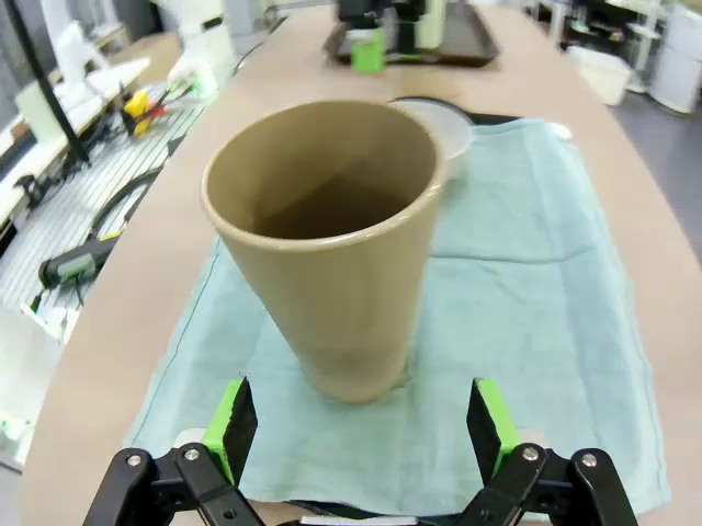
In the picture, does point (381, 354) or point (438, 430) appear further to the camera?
point (438, 430)

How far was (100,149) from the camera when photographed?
79.4 centimetres

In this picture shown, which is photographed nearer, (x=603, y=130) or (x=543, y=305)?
(x=543, y=305)

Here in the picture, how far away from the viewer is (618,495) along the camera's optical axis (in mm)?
67

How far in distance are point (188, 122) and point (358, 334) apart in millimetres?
843

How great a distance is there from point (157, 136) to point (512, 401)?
876 millimetres

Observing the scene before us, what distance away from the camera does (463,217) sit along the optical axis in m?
0.330

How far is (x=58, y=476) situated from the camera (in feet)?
0.718

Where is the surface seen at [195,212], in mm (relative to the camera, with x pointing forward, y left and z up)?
(382, 160, 64)

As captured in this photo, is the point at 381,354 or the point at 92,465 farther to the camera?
the point at 92,465

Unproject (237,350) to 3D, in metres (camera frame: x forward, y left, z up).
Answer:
(0.266, 0.080, -0.052)

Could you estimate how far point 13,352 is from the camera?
0.343 meters

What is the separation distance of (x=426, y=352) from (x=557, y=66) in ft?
1.957

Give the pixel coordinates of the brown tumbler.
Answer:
(335,242)

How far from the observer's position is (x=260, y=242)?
10.8 centimetres

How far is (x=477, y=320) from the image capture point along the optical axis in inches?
10.58

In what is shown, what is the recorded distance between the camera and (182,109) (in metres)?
0.851

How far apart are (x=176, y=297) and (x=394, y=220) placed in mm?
265
